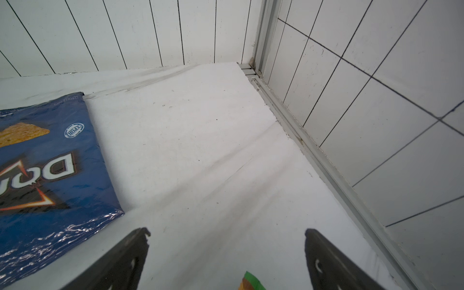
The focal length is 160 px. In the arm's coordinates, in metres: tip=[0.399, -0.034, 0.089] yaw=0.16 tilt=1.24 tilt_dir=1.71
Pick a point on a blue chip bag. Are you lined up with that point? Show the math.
Blue chip bag: pixel (58, 199)
Spot straight below the gripper: (222, 264)
Offset right in the picture ≈ -0.155 m
Offset up in the picture ≈ 0.040 m
Picture right, in the arm's axes = (cos(yaw), sin(yaw)) = (cos(0.16), sin(0.16)) = (0.987, 0.159)
Picture up, in the arm's axes = (-sin(yaw), cos(yaw)) = (-0.159, 0.987)
Move = offset right × picture right + offset up × picture up = -0.155 × (0.987, 0.159) + 0.040 × (-0.159, 0.987) = (-0.159, 0.015) m
New position = tip + move = (0.399, -0.034) + (-0.159, 0.015) = (0.240, -0.019) m
Distance to move = √((-0.159)² + 0.015²) = 0.160 m
Lined up (within 0.02 m)? 0.160 ≥ 0.02, so no
